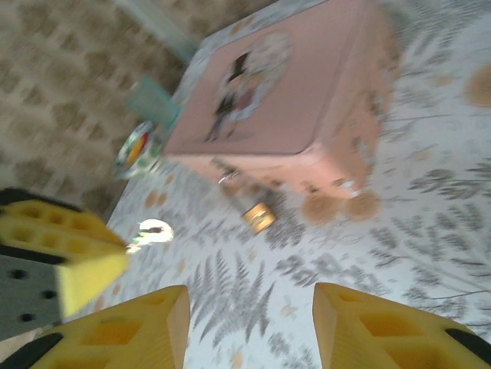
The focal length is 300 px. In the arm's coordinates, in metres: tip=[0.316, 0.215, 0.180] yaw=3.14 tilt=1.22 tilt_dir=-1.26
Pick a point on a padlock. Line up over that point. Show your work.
Padlock: pixel (258, 217)
Going straight down, the gripper lands at: (417, 357)
Error right in the picture ≈ -0.106 m
Error up in the picture ≈ 0.141 m
Picture right, in the arm's axes = (cos(yaw), sin(yaw)) = (cos(3.14), sin(3.14)) = (-1.000, 0.002)
Picture up, in the arm's axes = (-sin(yaw), cos(yaw)) = (-0.002, -1.000)
Move = error right × picture right + error up × picture up = -0.106 × (-1.000, 0.002) + 0.141 × (-0.002, -1.000) = (0.106, -0.141) m
New position = tip + move = (0.316, 0.215) + (0.106, -0.141) = (0.422, 0.074) m
Length of the move = √(0.106² + (-0.141)²) = 0.176 m
Lined up before moving (within 0.02 m)? 0.176 ≥ 0.02, so no
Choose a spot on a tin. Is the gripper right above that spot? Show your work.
Tin: pixel (284, 101)
Going straight down, the gripper lands at: (417, 357)
Error right in the picture ≈ -0.018 m
Error up in the picture ≈ 0.193 m
Picture right, in the arm's axes = (cos(yaw), sin(yaw)) = (cos(3.14), sin(3.14)) = (-1.000, 0.002)
Picture up, in the arm's axes = (-sin(yaw), cos(yaw)) = (-0.002, -1.000)
Move = error right × picture right + error up × picture up = -0.018 × (-1.000, 0.002) + 0.193 × (-0.002, -1.000) = (0.018, -0.193) m
New position = tip + move = (0.316, 0.215) + (0.018, -0.193) = (0.334, 0.022) m
Length of the move = √(0.018² + (-0.193)²) = 0.194 m
Lined up (within 0.02 m)? 0.194 ≥ 0.02, so no
